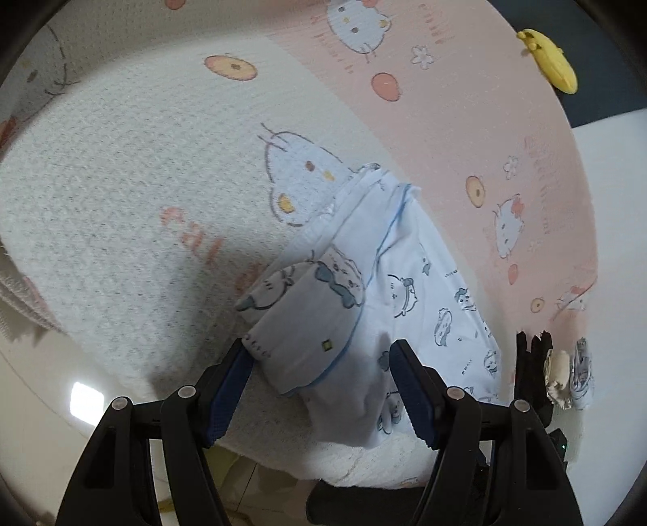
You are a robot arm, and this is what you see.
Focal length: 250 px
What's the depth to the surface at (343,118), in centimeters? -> ~24.1 centimeters
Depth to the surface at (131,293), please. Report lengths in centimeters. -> ~8.5 centimeters
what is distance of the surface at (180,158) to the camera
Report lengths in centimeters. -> ~11.5 centimeters
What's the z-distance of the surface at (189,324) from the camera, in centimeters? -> ~9.9 centimeters
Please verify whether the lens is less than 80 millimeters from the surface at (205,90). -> no
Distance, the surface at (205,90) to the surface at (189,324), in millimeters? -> ~172 millimeters
